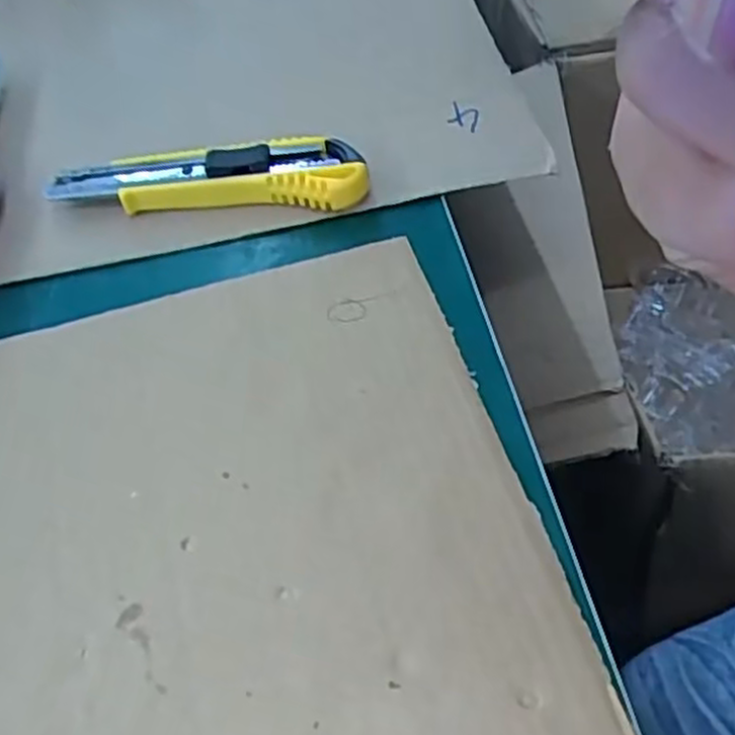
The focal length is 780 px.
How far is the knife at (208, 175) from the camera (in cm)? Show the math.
Edge pixels: (55, 177), (369, 173)
Actual span parallel to the image plane ≈ 14.7 cm
Span in pixels = √((369 − 55)² + (177 − 173)²) = 314 px
Distance = focal length × actual span / span in pixels = 780 × 14.7 / 314 = 36.5 cm
